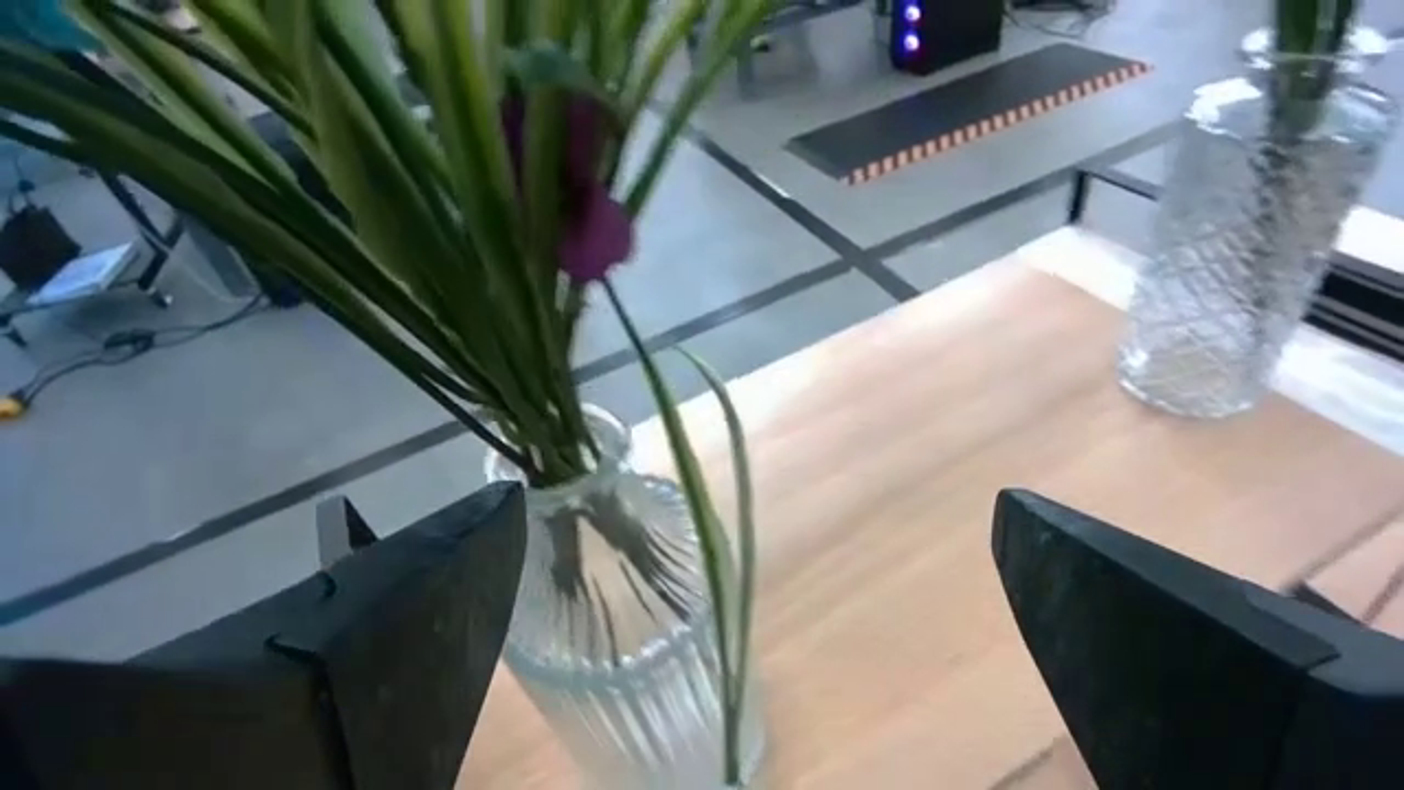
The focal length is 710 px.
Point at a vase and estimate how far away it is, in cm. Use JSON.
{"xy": [1288, 123], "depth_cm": 21.3}
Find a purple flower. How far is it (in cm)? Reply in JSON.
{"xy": [597, 222], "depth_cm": 10.3}
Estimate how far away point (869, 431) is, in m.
0.301
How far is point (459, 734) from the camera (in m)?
0.084
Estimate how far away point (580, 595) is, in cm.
13.7
